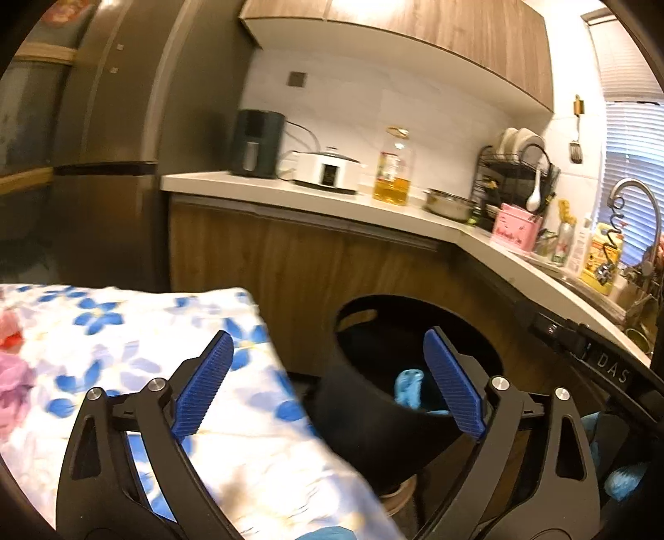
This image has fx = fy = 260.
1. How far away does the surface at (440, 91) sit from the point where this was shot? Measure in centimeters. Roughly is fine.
104 centimeters
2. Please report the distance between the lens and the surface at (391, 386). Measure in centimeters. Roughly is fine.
39 centimeters
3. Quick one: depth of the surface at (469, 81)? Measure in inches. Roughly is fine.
34 inches
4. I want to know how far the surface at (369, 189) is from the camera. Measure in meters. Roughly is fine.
1.22 meters
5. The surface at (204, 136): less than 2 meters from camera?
Yes
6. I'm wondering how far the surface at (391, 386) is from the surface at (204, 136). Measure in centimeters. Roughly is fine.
108 centimeters
